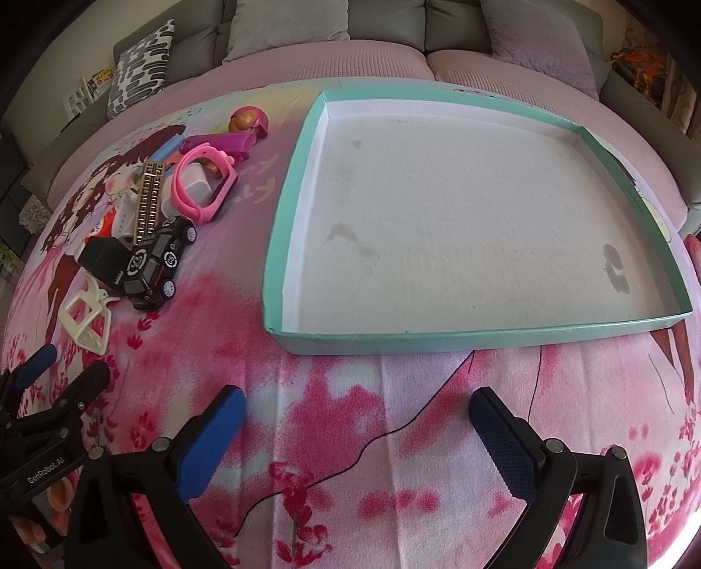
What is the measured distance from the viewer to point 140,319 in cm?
13.4

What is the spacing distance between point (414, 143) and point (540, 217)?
111 millimetres

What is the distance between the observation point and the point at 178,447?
6.3cm

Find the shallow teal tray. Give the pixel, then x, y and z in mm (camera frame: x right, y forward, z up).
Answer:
[459, 342], at (41, 100, -13)

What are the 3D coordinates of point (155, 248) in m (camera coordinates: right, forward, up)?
(-0.123, 0.129, 0.037)

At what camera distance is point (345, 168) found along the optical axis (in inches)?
6.74

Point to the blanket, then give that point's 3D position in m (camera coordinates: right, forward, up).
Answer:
(350, 438), at (-0.002, 0.102, -0.053)

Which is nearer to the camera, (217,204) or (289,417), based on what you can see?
(289,417)

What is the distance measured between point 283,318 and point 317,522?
0.092 metres

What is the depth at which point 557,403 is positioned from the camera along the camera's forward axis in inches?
3.92

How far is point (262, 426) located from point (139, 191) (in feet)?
0.639

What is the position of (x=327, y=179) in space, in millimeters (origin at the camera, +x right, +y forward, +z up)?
(-19, 167, 88)

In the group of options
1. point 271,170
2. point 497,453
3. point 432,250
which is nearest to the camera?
point 497,453

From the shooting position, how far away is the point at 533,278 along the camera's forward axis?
4.98 inches

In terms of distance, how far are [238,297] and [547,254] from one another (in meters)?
0.182

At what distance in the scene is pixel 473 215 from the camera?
146 mm

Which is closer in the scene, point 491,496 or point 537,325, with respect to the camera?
point 491,496

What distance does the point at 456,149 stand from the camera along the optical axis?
176mm

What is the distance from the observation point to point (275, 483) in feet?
0.306
